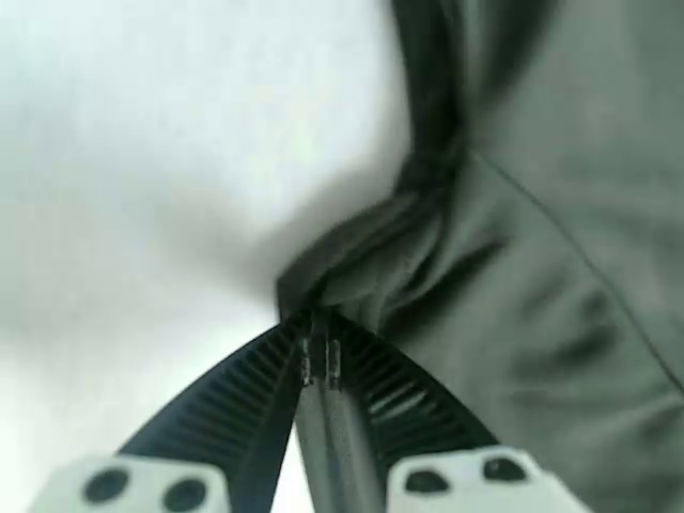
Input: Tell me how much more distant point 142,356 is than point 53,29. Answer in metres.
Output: 0.023 metres
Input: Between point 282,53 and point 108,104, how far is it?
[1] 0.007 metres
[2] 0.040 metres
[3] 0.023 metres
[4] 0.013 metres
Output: 2
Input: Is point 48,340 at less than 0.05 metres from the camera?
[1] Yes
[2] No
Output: 2
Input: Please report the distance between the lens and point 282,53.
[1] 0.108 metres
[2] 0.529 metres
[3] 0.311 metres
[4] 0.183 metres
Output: 1
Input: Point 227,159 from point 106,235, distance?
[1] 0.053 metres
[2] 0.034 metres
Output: 2
